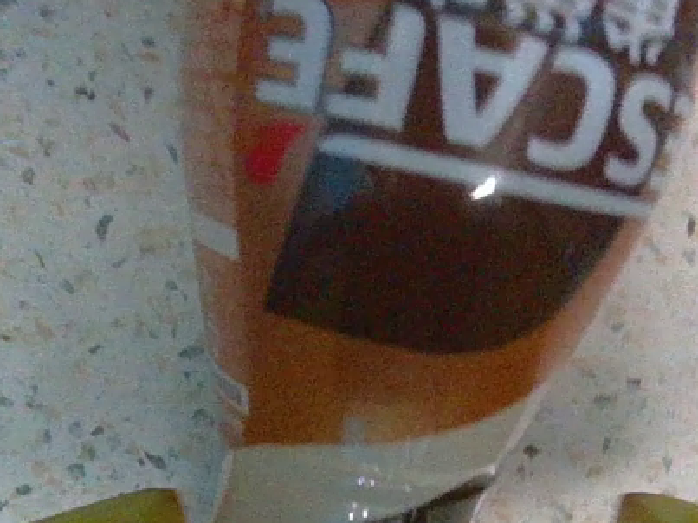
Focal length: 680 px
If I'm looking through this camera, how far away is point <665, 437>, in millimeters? Point <665, 437> is at a depth of 109 mm.
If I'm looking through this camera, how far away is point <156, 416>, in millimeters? Point <156, 416> is at a depth of 115 mm.
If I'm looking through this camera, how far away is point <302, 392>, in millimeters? Point <302, 392> is at a depth of 68 mm.
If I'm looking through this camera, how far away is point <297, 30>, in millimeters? Point <297, 30> is at a depth of 57 mm.
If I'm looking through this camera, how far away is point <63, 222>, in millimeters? Point <63, 222> is at a depth of 115 mm.
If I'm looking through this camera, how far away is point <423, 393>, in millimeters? Point <423, 393> is at a depth of 65 mm.
